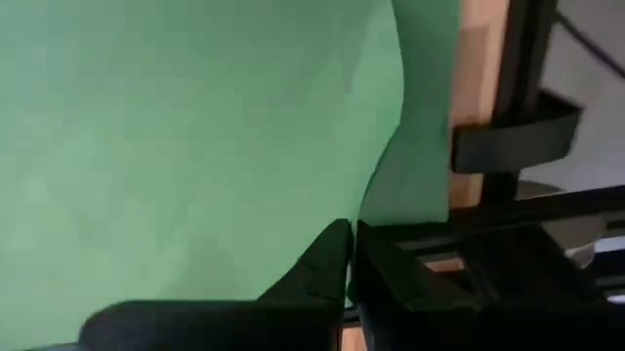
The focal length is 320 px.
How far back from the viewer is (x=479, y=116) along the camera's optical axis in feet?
0.488

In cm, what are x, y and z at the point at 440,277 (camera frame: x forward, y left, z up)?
(6.5, -2.6, -2.1)

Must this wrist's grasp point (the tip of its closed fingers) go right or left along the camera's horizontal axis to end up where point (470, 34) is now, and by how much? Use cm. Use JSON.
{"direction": "right", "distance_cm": 5.4}

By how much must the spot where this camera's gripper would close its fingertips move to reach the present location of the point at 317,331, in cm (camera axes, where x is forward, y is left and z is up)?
(-7.5, 1.0, 0.2)

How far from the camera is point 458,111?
148 mm

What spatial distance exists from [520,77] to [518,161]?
0.039 m

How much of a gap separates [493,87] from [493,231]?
79 mm

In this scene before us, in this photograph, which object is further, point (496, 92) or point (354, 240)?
point (496, 92)

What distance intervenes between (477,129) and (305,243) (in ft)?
0.402

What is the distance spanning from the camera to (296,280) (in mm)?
63

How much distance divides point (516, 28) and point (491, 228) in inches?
3.98

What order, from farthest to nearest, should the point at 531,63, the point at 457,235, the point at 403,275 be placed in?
the point at 457,235
the point at 531,63
the point at 403,275

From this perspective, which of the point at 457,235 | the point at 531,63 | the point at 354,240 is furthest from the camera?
the point at 457,235

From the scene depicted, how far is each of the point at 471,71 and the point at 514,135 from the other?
0.036m

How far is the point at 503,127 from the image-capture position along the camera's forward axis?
0.144 m

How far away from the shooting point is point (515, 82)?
0.465 ft

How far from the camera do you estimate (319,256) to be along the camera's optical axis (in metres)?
0.074

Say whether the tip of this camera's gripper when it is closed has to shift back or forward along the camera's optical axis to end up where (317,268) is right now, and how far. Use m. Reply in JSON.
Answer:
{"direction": "back", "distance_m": 0.041}

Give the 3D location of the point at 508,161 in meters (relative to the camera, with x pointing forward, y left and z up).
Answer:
(0.152, -0.094, 0.008)

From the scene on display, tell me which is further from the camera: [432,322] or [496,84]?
[496,84]

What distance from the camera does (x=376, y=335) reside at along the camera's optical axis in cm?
7.1

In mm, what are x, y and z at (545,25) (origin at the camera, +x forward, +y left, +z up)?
(128, -95, 63)

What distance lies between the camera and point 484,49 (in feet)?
0.439

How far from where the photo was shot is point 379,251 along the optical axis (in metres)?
0.078

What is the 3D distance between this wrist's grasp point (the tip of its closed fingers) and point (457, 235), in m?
0.097

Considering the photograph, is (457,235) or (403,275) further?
(457,235)

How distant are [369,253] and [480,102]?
109 millimetres
